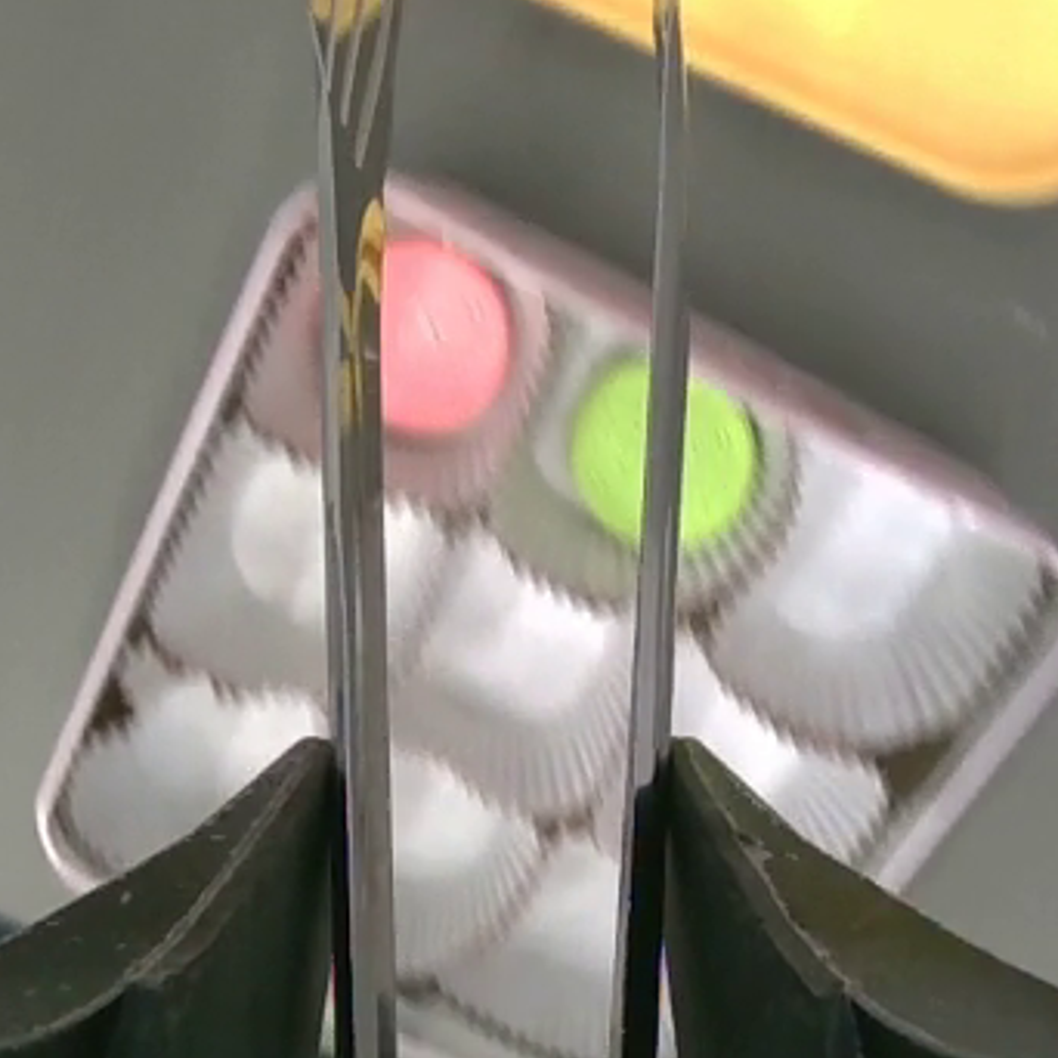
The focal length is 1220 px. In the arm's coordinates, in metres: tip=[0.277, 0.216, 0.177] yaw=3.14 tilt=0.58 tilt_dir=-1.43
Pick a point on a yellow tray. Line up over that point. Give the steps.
Yellow tray: pixel (985, 13)
Spot straight below the gripper: (559, 518)
Error right in the image ≈ 0.089 m
Error up in the image ≈ 0.108 m
Image right, in the arm's axes = (cos(yaw), sin(yaw)) = (cos(3.14), sin(3.14)) = (-1.000, 0.002)
Image up, in the arm's axes = (-sin(yaw), cos(yaw)) = (-0.002, -1.000)
Move = error right * image right + error up * image up = 0.089 * (-1.000, 0.002) + 0.108 * (-0.002, -1.000) = (-0.089, -0.108) m
New position = tip + move = (0.277, 0.216) + (-0.089, -0.108) = (0.188, 0.108) m
Length of the move = sqrt((-0.089)^2 + (-0.108)^2) = 0.140 m
Lined up before moving (within 0.02 m)? 0.140 >= 0.02, so no
